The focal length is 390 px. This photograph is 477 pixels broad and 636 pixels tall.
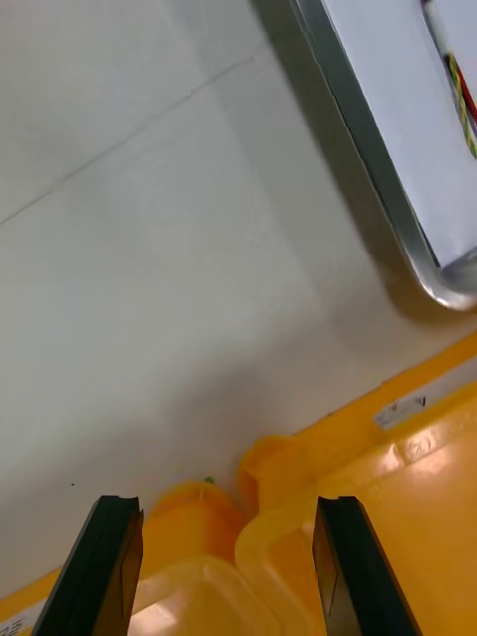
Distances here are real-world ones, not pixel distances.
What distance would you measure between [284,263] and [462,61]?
5.28 inches

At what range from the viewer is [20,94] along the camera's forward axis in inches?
7.20

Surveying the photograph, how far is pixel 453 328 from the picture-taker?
22.7 centimetres

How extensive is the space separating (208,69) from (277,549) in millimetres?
243

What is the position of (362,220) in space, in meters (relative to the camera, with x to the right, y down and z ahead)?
(0.070, -0.052, 0.208)

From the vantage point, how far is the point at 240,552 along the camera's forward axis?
0.179 metres

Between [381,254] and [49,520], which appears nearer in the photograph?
[381,254]

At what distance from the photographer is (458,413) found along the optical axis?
0.555ft

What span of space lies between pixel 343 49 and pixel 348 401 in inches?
7.37

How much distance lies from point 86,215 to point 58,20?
86 millimetres

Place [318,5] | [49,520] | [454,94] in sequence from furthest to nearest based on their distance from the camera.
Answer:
[49,520], [454,94], [318,5]

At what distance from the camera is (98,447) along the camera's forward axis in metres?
0.231

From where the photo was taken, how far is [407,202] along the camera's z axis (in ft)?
0.638

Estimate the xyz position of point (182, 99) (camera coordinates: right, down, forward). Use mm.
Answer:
(-23, -104, 187)

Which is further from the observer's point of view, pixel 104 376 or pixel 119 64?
pixel 104 376

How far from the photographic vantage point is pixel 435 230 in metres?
0.216

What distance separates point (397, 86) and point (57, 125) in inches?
6.69

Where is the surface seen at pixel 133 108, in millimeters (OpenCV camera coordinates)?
(-46, -100, 187)

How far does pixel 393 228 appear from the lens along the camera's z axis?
0.196m

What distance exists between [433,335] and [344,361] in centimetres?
5.5

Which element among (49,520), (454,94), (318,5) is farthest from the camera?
(49,520)

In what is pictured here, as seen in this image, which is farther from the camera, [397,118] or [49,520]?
[49,520]

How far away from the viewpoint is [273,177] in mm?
200
